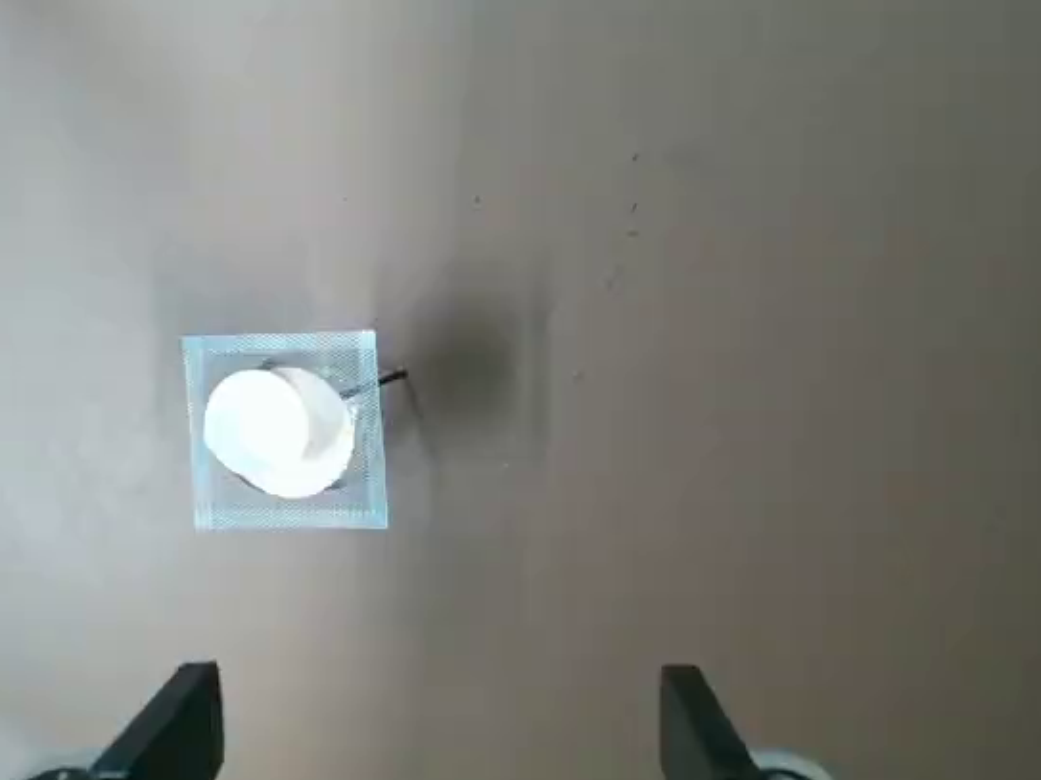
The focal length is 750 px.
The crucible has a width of 9.1 centimeters.
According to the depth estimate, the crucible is 45.1 centimeters from the camera.
